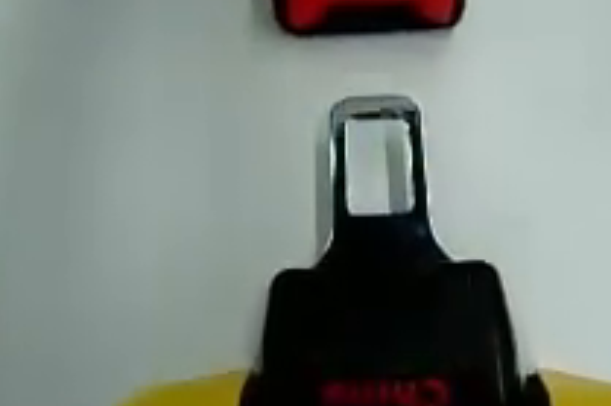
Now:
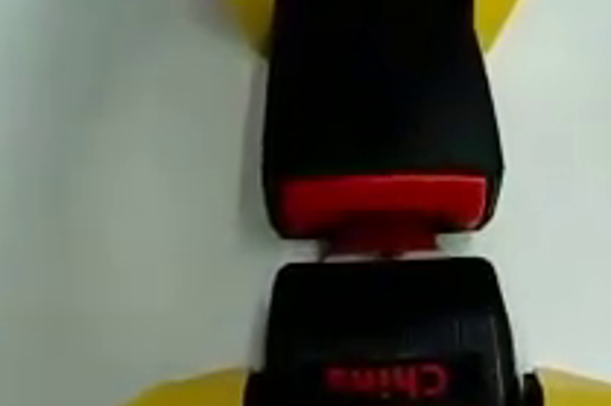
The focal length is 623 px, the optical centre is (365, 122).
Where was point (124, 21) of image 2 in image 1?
out of view
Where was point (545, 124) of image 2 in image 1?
out of view
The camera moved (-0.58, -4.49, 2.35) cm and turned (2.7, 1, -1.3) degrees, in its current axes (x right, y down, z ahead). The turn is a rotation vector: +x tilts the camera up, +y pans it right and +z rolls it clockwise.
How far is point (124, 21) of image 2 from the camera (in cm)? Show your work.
In image 1: out of view, so can't triangulate
Depth by eye ≈ 17.8 cm
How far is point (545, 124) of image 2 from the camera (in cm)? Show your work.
In image 1: out of view, so can't triangulate
Depth by eye ≈ 16.2 cm
